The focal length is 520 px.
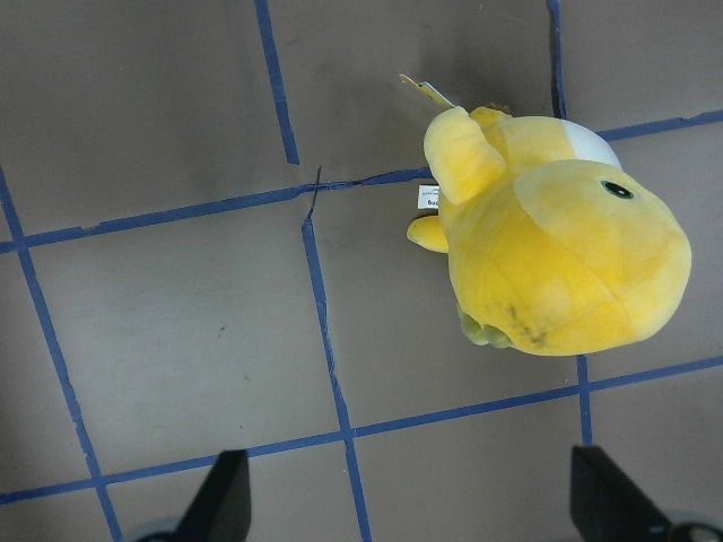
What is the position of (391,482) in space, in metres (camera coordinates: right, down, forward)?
(0.028, 0.210, 0.523)

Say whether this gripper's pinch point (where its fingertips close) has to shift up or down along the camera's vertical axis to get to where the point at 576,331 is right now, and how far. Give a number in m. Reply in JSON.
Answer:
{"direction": "up", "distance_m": 0.028}

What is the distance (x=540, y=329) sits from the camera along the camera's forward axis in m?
0.270

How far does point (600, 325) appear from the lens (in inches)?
10.26

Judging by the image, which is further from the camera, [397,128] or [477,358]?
[477,358]

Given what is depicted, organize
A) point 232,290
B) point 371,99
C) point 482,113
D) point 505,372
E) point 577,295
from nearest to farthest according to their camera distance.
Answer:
point 577,295 < point 482,113 < point 371,99 < point 232,290 < point 505,372

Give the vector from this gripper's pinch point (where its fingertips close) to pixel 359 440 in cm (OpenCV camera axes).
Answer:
(-1.5, 10.6, 35.1)

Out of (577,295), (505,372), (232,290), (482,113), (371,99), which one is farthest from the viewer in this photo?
(505,372)

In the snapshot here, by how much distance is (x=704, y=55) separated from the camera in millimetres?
450

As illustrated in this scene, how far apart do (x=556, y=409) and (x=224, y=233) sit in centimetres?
36.0

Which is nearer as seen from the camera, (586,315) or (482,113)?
(586,315)

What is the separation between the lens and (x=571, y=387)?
513 mm

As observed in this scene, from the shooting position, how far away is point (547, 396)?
513mm

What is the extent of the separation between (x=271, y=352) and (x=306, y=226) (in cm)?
12.3

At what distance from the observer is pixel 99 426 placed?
490 millimetres

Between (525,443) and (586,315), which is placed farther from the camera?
(525,443)

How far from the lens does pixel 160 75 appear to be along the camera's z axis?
426 millimetres

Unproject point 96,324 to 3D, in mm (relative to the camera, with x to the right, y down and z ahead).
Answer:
(-238, 46, 468)

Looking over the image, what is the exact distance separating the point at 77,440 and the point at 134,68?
0.342 meters

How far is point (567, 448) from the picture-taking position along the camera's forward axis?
0.527 meters

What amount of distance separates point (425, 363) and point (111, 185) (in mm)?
320

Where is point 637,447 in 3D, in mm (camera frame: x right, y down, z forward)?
(280, 178, 533)

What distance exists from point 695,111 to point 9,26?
57.7 cm

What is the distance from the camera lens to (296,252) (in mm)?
466

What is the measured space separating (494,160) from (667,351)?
317 mm

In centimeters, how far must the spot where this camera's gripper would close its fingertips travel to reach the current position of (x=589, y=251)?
15.2

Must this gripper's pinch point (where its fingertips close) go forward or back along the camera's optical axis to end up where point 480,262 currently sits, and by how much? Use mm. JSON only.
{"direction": "forward", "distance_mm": 121}
